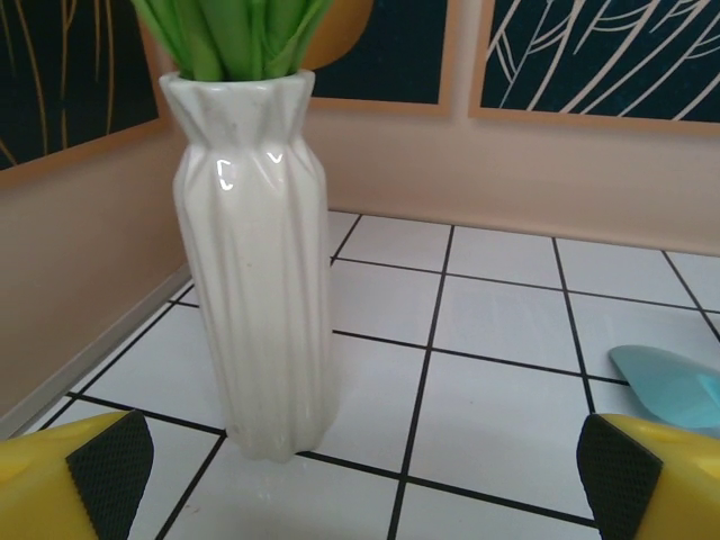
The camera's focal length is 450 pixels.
Say the depth of the teal scoop. Round it. Tell me briefly.
Answer: Somewhere near 24 cm.
Does the white ribbed vase fit in 4 cm of space side to side? Yes or no?
Answer: no
The teal scoop at (678,388) from the white ribbed vase at (251,199), distance? Round it. Tell me briefly.
Answer: About 25 cm apart.
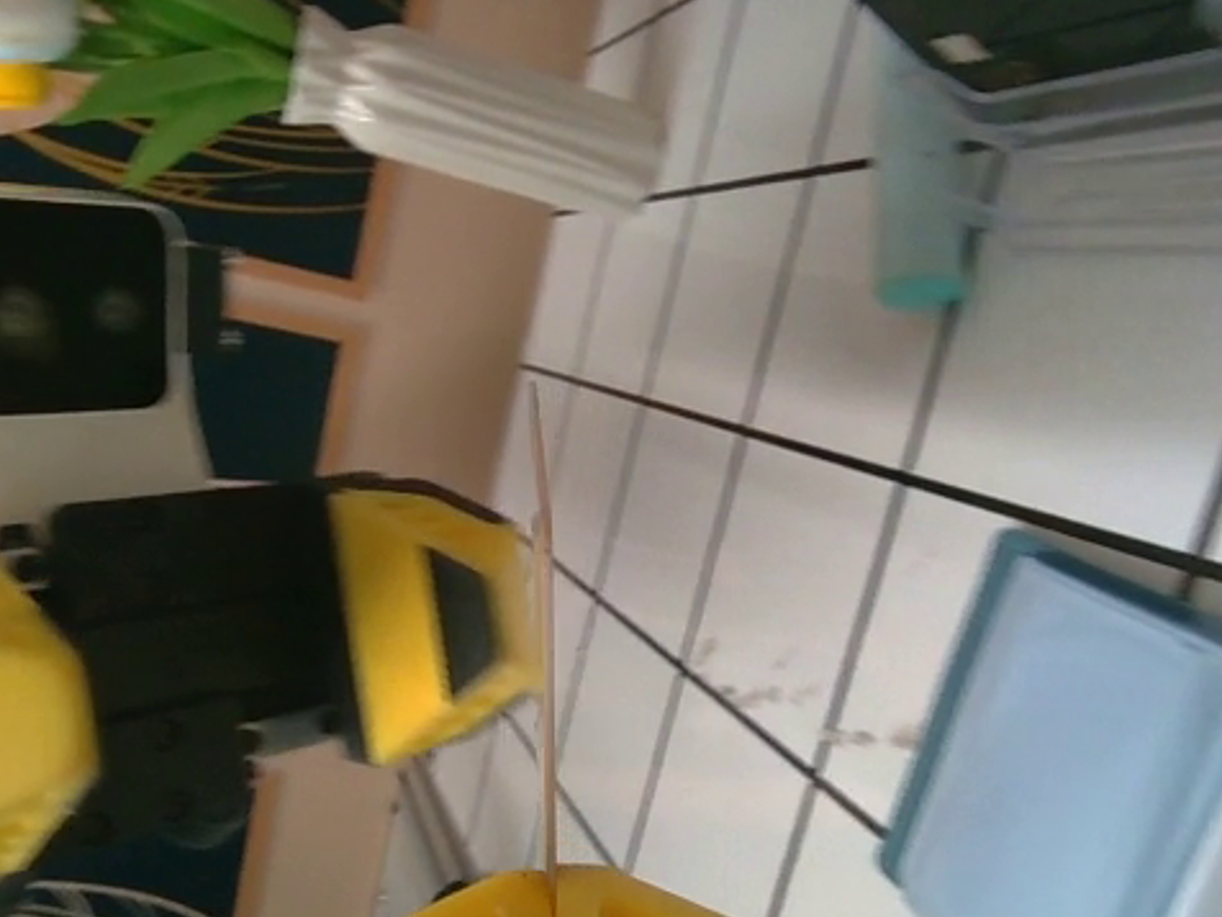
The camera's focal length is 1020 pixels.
Say the depth of the vase. Round it. Tell me briefly.
Answer: Somewhere near 49 cm.
Does the vase fit in 10 cm of space side to side? Yes or no?
Answer: yes
